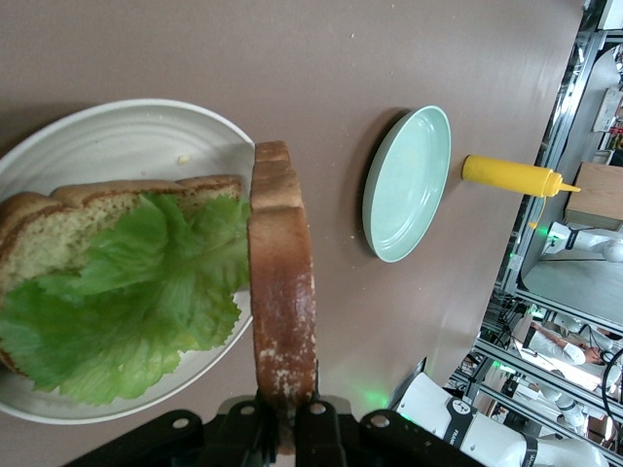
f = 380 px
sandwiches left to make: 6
The toast slice at 58,229 is how far from the camera? Answer in inches.
=> 7.1
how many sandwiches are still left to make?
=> 6 sandwiches
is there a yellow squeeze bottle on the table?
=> yes, a yellow squeeze bottle is lying on the table.
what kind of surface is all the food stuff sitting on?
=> a plain brownish-grey tabletop
how far is it the ruffled green lettuce leaf at 127,291 to the toast slice at 58,229
Answer in inches.
=> 1.9
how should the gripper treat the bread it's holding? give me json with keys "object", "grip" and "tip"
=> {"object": "bread slice", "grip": "gentle", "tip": "squeeze lightly so the soft bread doesn't get crushed or torn"}
Depth of the spot at pixel 342,101 from the viewer? Answer in inches.
=> 14.1
